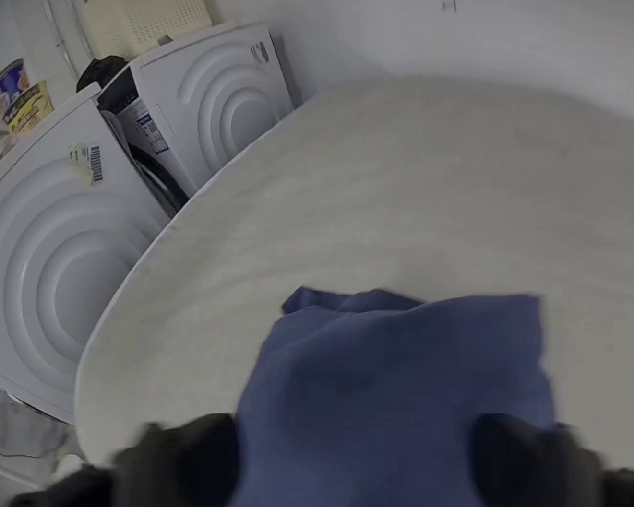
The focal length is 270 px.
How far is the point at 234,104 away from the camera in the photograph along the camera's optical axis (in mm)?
736

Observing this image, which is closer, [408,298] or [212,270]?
[408,298]

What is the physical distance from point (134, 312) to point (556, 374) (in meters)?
0.501

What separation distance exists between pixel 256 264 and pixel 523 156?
1.376 ft

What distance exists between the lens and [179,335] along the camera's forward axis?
0.936ft

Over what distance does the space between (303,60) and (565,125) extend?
94.3 centimetres

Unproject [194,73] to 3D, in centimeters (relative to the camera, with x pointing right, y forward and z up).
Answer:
(-33.3, 59.1, 48.1)

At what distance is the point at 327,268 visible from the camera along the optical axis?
0.285 meters

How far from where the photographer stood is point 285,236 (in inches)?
13.37

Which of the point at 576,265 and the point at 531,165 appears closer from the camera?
the point at 576,265

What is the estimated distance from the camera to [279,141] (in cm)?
56.4

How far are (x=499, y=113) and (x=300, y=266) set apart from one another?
0.533m

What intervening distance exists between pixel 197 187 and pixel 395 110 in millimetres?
524

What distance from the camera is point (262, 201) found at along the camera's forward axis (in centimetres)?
41.2

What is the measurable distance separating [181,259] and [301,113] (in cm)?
49.7

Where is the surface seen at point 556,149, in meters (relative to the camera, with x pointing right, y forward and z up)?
(0.397, 0.327, 0.199)

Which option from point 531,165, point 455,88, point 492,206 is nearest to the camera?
point 492,206

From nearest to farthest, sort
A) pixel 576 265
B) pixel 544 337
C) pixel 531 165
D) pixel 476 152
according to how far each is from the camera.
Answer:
1. pixel 544 337
2. pixel 576 265
3. pixel 531 165
4. pixel 476 152

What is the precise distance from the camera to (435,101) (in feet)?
1.784

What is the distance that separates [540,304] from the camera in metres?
0.185

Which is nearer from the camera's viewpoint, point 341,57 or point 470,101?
point 470,101

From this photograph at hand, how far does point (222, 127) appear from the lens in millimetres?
718

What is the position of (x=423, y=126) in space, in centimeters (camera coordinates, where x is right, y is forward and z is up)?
(18.8, 45.1, 24.2)
